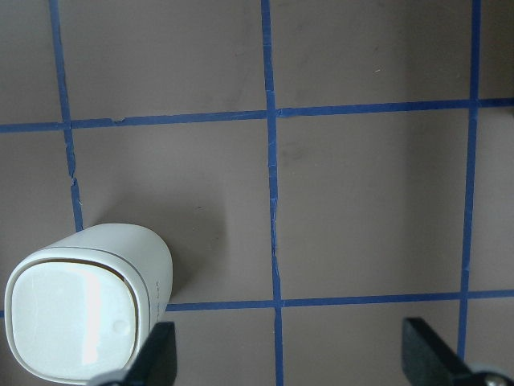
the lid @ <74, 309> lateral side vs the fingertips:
left
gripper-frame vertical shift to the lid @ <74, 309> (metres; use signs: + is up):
-0.062
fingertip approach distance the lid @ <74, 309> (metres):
0.169
